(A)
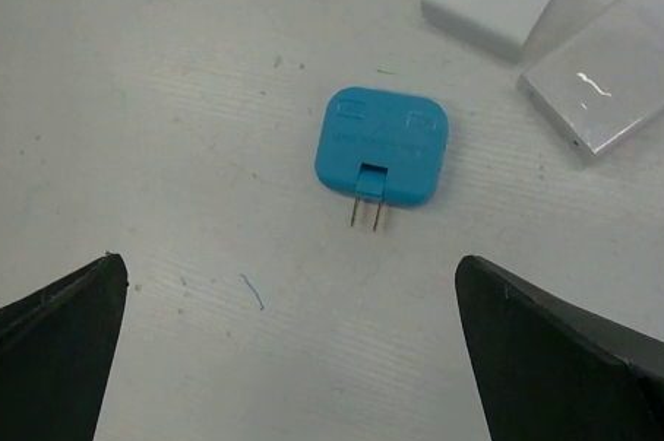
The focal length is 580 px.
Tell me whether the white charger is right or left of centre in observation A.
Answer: Right.
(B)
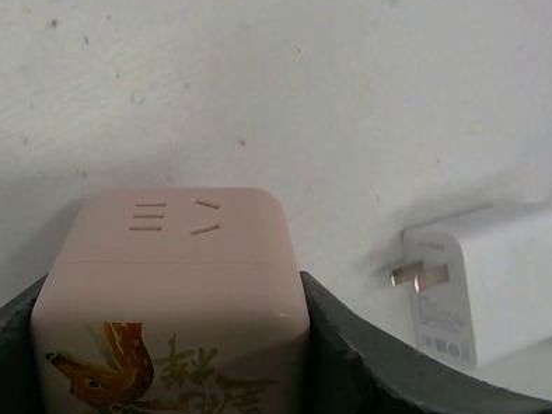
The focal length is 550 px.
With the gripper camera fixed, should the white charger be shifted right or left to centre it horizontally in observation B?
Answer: Left.
